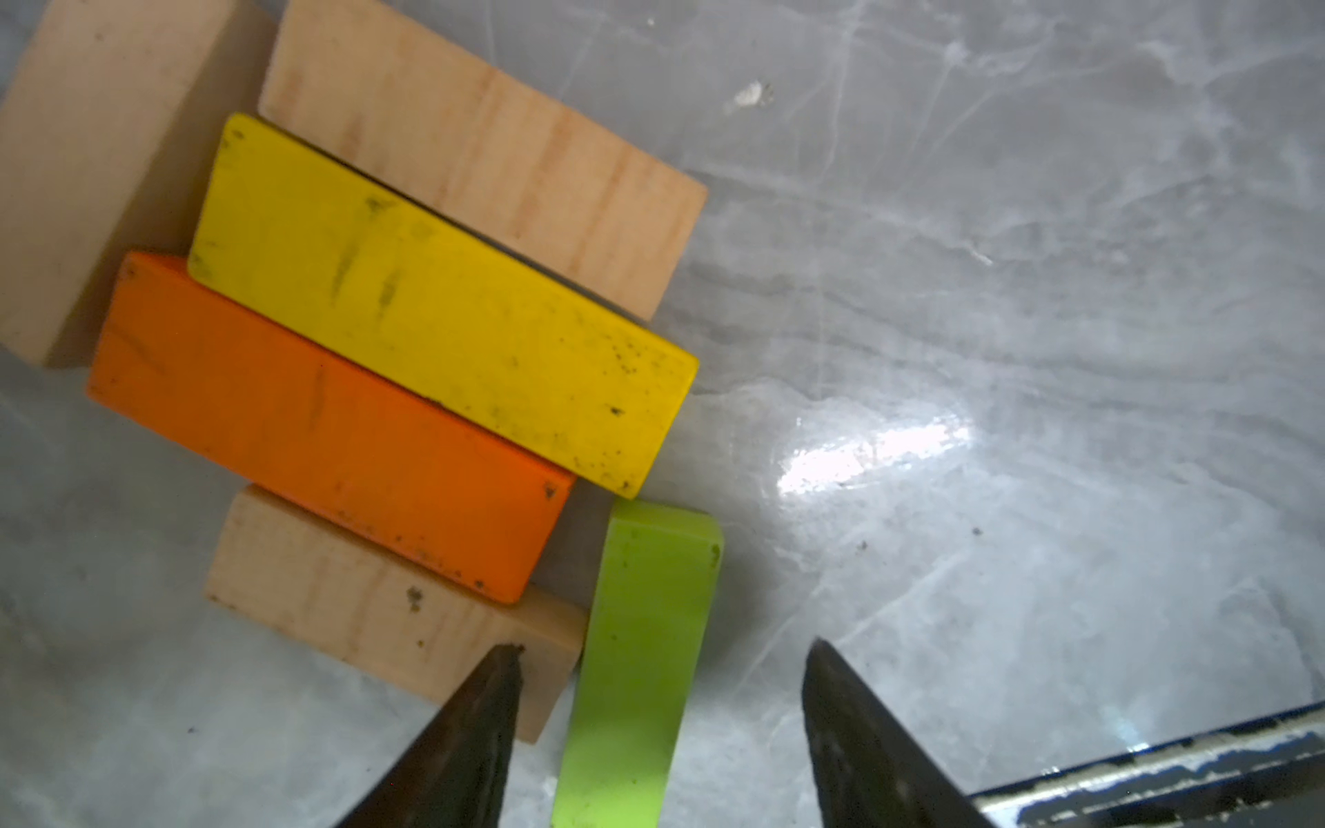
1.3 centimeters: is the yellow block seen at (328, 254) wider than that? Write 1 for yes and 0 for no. 1
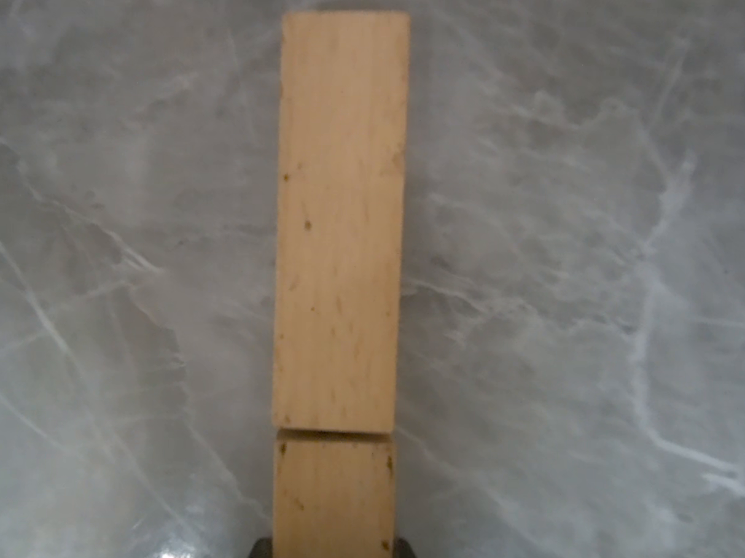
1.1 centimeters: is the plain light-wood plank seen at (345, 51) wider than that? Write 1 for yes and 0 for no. 1
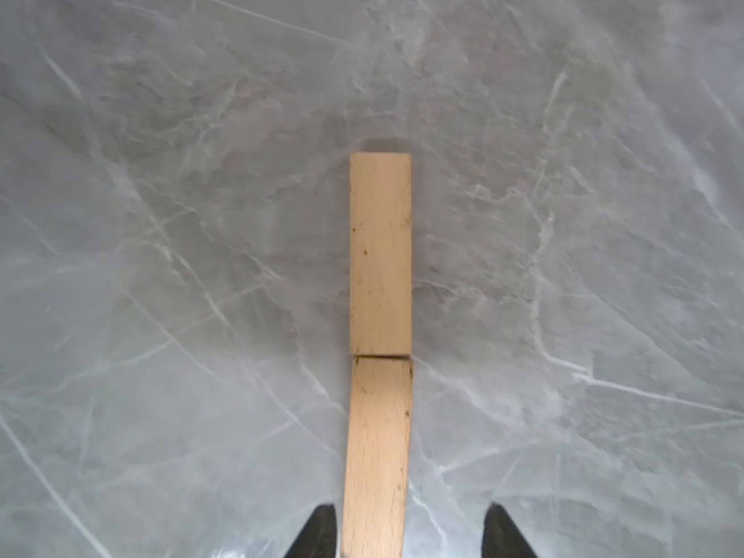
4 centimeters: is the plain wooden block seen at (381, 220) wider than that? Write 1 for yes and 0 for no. 0
